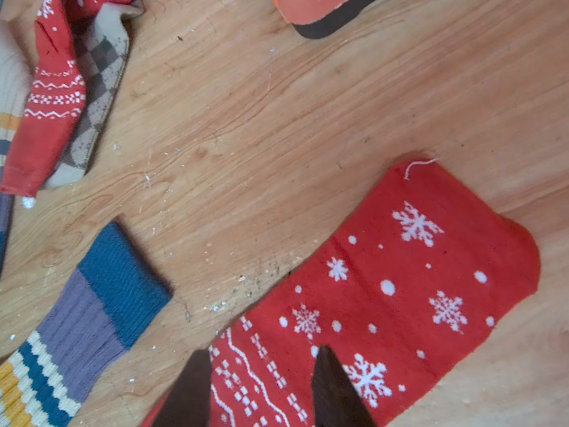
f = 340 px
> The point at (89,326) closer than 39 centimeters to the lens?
Yep
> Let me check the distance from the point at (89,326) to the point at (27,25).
30.1 centimeters
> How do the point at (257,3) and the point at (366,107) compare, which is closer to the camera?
The point at (366,107)
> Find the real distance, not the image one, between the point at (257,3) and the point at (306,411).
24.6 centimeters
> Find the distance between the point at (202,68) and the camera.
24.8 centimeters
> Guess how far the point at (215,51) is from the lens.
24.6 centimeters
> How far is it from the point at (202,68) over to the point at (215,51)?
1.6 centimeters
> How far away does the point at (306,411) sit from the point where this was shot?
19.2 centimeters
